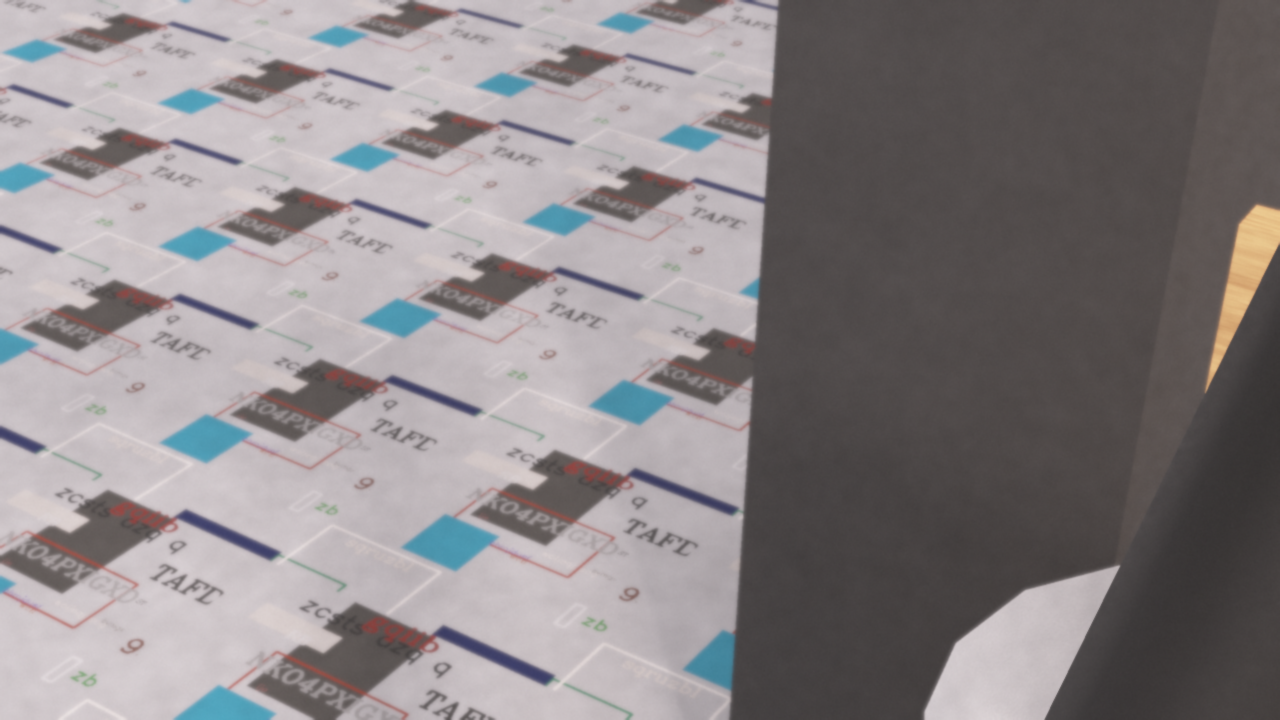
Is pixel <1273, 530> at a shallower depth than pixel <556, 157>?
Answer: yes
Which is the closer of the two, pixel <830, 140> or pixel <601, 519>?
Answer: pixel <830, 140>
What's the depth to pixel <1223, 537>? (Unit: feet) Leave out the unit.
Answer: 1
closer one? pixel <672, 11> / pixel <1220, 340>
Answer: pixel <1220, 340>
